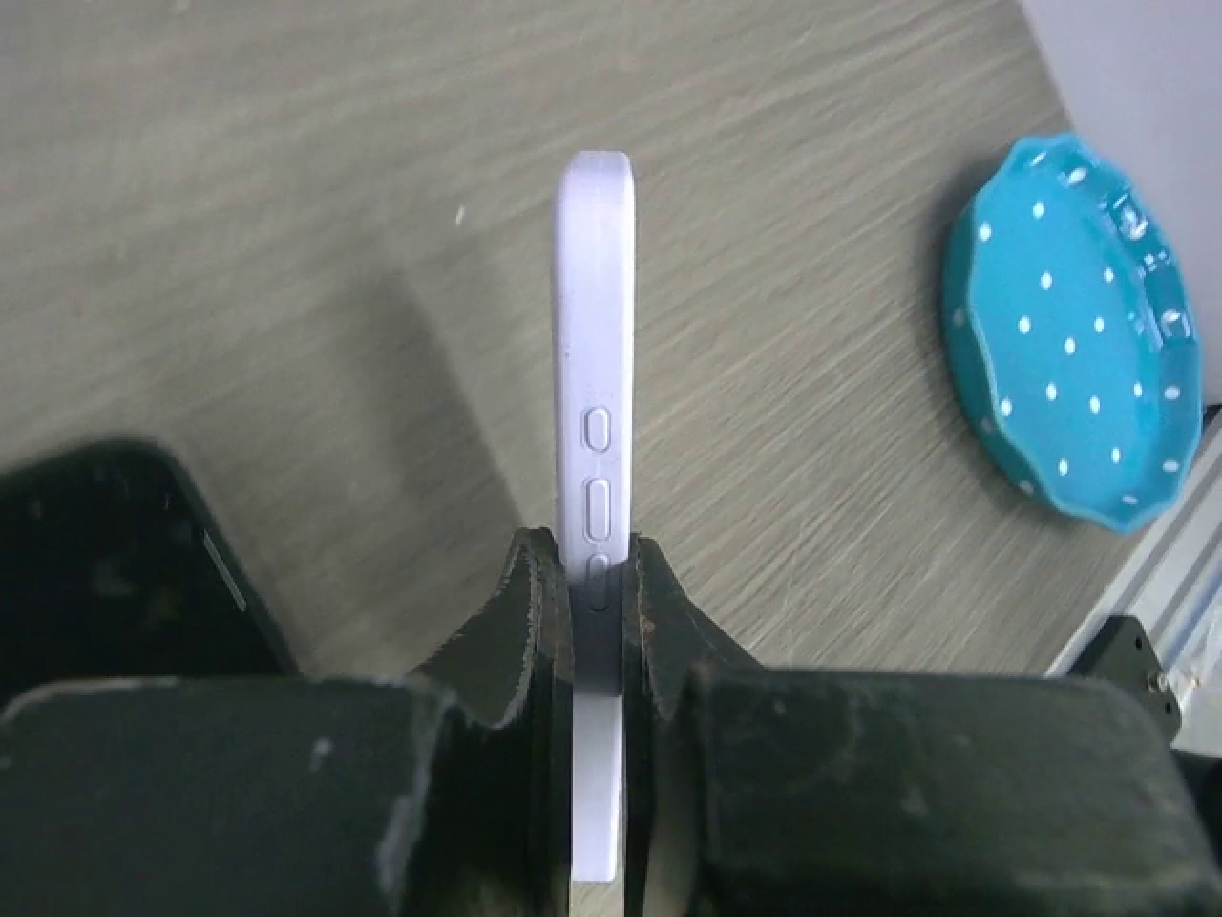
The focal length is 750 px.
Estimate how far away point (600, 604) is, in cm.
12.4
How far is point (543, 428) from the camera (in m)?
0.237
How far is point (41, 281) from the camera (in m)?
0.178
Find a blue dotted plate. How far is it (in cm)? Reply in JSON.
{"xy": [1066, 316], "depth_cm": 37.6}
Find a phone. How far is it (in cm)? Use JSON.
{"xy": [121, 577], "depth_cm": 17.0}
